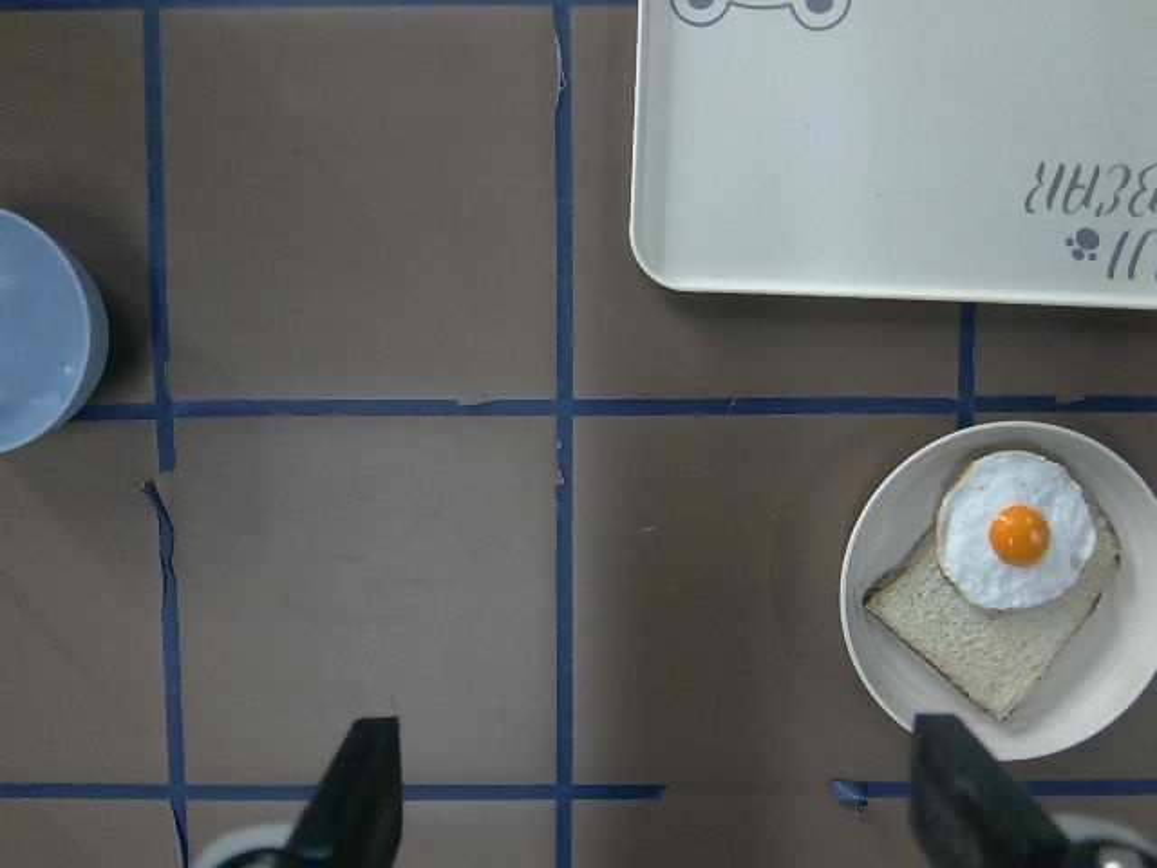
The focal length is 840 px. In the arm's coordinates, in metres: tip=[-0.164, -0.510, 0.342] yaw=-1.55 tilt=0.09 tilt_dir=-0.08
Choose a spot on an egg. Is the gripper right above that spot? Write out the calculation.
Egg: at (1015, 523)
Going straight down, the gripper lands at: (604, 518)
Gap right in the image ~ 0.233 m
Gap up in the image ~ -0.005 m
Image right, in the arm's axes = (cos(yaw), sin(yaw)) = (cos(-1.55), sin(-1.55)) = (0.021, -1.000)
Image up, in the arm's axes = (-sin(yaw), cos(yaw)) = (1.000, 0.021)
Move = gap right * image right + gap up * image up = 0.233 * (0.021, -1.000) + (-0.005) * (1.000, 0.021) = (0.000, -0.233) m
Target = tip + move = (-0.164, -0.510) + (0.000, -0.233) = (-0.164, -0.743) m
Length of the move = sqrt(0.000**2 + (-0.233)**2) = 0.233 m
Lined up (within 0.02 m)? 0.233 >= 0.02, so no
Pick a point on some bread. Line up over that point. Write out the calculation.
Bread: at (989, 651)
Going straight down, the gripper lands at: (604, 518)
Gap right in the image ~ 0.224 m
Gap up in the image ~ -0.083 m
Image right, in the arm's axes = (cos(yaw), sin(yaw)) = (cos(-1.55), sin(-1.55)) = (0.021, -1.000)
Image up, in the arm's axes = (-sin(yaw), cos(yaw)) = (1.000, 0.021)
Move = gap right * image right + gap up * image up = 0.224 * (0.021, -1.000) + (-0.083) * (1.000, 0.021) = (-0.078, -0.226) m
Target = tip + move = (-0.164, -0.510) + (-0.078, -0.226) = (-0.242, -0.736) m
Length of the move = sqrt((-0.078)**2 + (-0.226)**2) = 0.239 m
Lined up already (within 0.02 m)? 0.239 >= 0.02, so no
